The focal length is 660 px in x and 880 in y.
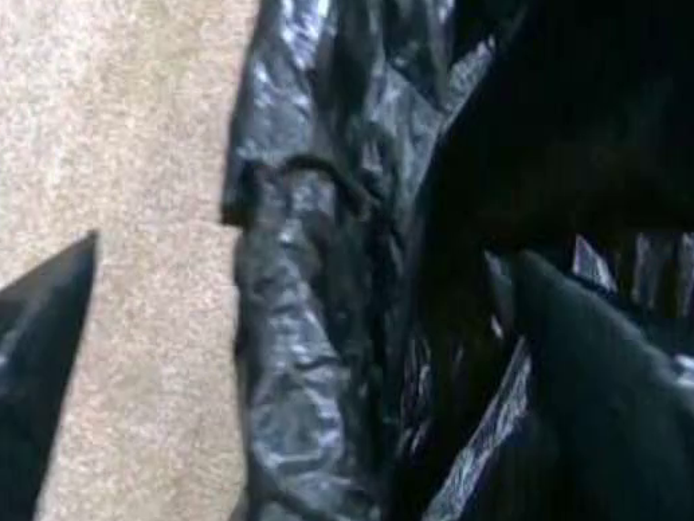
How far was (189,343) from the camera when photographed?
342 millimetres

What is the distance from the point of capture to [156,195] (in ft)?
1.18

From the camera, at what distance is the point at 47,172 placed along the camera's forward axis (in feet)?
1.18

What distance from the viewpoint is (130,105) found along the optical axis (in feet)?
1.23

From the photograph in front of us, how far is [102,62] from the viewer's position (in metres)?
0.38

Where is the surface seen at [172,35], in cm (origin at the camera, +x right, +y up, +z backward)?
(-10.6, 10.2, -38.9)

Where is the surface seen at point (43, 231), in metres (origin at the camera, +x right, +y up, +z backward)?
(-0.170, 0.012, -0.350)

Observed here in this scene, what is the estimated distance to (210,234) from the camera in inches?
14.12

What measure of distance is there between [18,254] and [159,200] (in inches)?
3.22

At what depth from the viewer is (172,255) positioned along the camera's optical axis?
353mm

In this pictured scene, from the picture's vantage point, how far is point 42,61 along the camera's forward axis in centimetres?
37.6

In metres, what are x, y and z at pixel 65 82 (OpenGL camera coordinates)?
(-0.168, 0.080, -0.374)

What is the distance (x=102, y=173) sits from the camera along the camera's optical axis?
36.1cm
